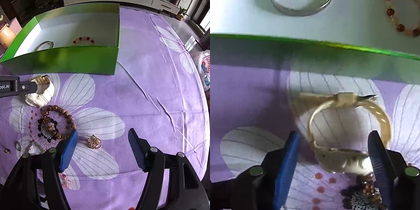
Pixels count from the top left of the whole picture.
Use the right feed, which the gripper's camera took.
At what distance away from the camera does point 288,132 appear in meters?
0.15

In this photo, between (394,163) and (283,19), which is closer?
(394,163)

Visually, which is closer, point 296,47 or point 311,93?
point 296,47

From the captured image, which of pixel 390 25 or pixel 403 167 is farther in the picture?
pixel 390 25

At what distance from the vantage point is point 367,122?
0.16 meters

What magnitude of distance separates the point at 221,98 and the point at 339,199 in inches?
5.32

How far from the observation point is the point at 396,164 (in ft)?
0.27

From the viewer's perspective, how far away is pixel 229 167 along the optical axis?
0.15 meters

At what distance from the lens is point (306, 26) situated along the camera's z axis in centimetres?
15.8

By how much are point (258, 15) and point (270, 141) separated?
11.0 cm

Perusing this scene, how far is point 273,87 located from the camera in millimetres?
156

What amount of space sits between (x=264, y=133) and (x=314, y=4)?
123 mm

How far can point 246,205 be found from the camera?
0.06 m

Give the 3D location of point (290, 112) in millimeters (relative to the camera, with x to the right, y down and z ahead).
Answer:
(-20, 6, 156)

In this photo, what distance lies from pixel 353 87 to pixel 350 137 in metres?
0.04

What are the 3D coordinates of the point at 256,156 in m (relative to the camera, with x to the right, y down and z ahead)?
(-0.050, 0.044, 0.152)

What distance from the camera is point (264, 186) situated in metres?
0.07

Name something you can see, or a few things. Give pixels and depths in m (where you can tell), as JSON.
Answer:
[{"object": "cream watch", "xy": [348, 134], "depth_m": 0.159}, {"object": "amber bracelet", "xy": [406, 11]}]
